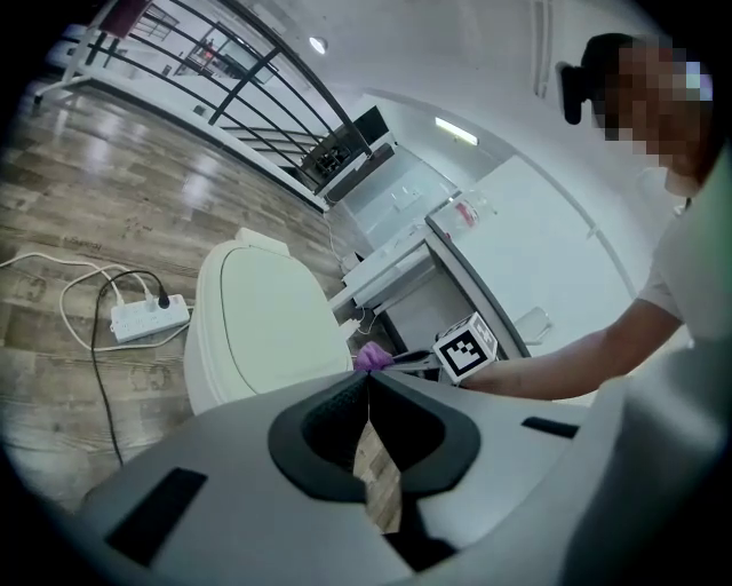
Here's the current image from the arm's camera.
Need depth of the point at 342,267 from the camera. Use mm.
1587
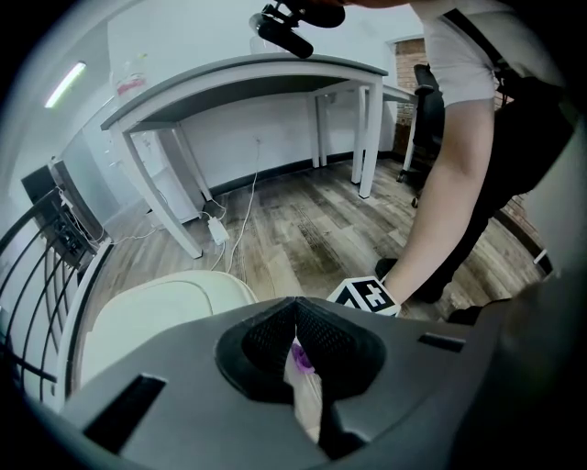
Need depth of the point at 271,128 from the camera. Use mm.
1056
